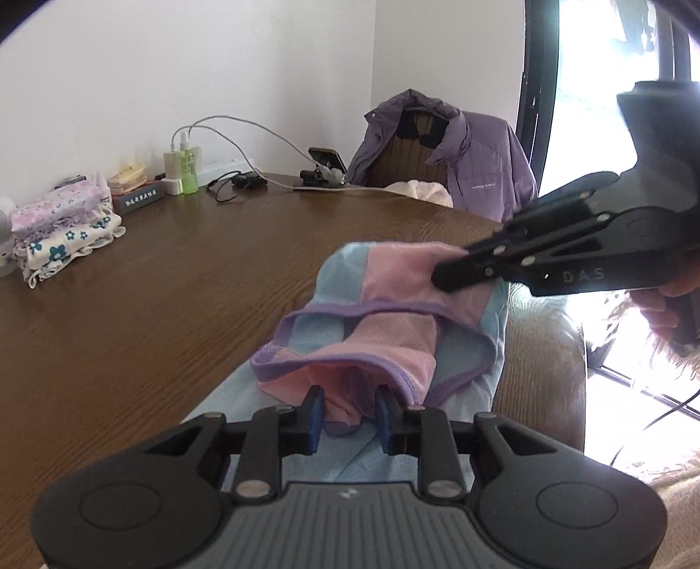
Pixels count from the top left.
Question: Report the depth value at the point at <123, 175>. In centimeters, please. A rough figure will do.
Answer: 47 centimeters

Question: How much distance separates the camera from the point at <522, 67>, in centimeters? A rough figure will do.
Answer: 78 centimeters

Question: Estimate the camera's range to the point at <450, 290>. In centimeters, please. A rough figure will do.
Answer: 19 centimeters

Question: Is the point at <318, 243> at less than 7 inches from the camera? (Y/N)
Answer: N

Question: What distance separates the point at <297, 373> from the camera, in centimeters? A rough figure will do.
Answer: 16 centimeters

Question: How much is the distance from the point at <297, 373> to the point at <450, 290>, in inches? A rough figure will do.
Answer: 4 inches

